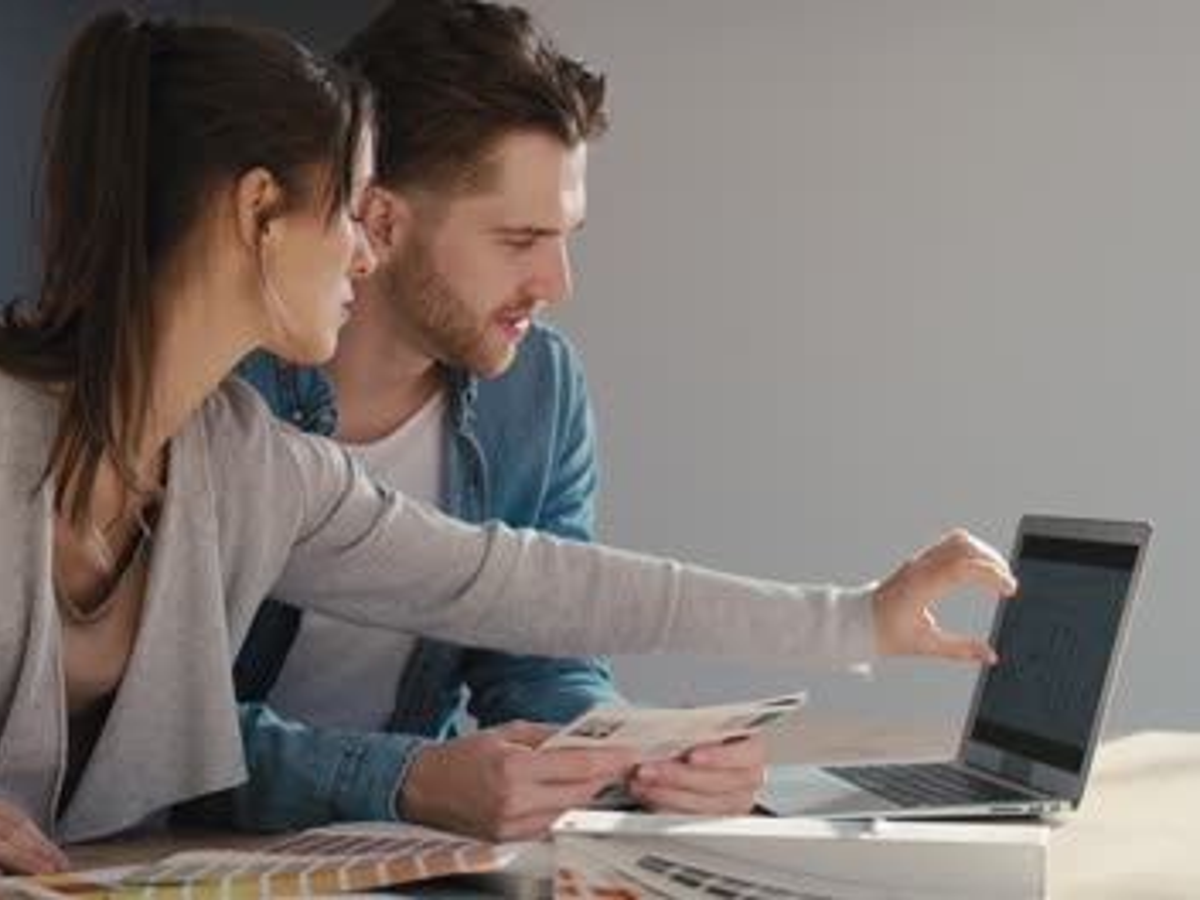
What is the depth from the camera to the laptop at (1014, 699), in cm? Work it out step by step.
Opposite edges: (849, 817), (1148, 521)
Real span across the line of sight ≈ 29.0 cm
Apparent span = √((1148 − 849)² + (817 − 521)²) = 421 px
Focal length ≈ 3540 px
Depth = focal length × real span / apparent span = 3540 × 29.0 / 421 = 243.8 cm
